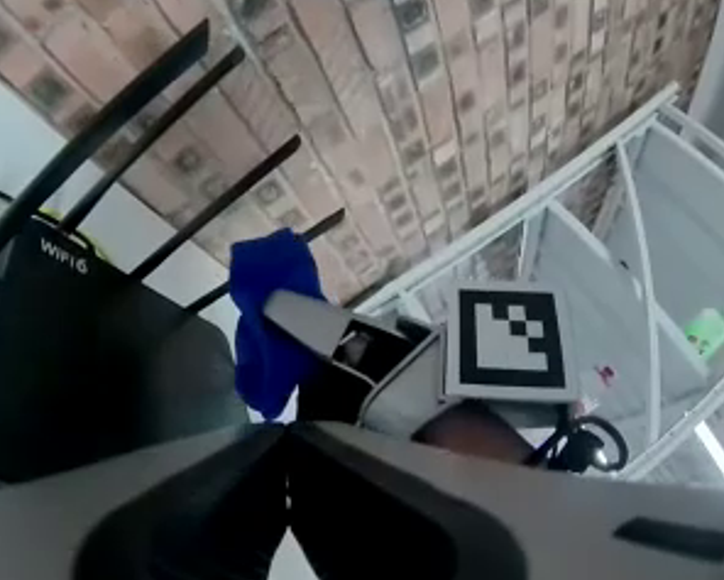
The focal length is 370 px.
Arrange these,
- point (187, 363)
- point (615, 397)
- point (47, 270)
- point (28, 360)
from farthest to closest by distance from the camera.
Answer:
point (615, 397), point (187, 363), point (47, 270), point (28, 360)

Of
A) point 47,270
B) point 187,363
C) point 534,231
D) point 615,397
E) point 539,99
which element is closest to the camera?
point 47,270

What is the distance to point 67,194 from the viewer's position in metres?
0.307

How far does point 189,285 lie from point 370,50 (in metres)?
0.428

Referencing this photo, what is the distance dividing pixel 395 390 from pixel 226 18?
1.375 feet

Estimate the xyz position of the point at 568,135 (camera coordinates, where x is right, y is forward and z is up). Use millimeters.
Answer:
(551, 876, 380)

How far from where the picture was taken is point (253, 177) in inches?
11.38

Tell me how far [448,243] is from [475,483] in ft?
3.107

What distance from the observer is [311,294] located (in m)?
0.274

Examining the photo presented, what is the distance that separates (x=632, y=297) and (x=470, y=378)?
0.855 meters

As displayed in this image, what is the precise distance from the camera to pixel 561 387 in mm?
177

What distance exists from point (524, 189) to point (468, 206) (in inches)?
8.24

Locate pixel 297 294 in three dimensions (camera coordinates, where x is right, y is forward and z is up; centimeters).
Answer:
(-4.4, 25.4, -0.4)

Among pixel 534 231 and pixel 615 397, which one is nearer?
pixel 534 231

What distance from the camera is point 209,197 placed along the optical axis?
51.6 cm

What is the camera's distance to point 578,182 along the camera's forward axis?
1107 millimetres

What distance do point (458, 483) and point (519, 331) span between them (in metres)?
0.135

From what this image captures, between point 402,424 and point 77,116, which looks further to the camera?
point 77,116

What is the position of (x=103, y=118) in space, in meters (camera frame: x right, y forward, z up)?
(-0.120, 0.135, 0.079)

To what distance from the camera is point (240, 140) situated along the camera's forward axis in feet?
1.538

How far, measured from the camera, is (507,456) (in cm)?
19.3

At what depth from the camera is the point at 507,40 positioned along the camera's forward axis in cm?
54.9

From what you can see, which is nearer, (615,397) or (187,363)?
(187,363)
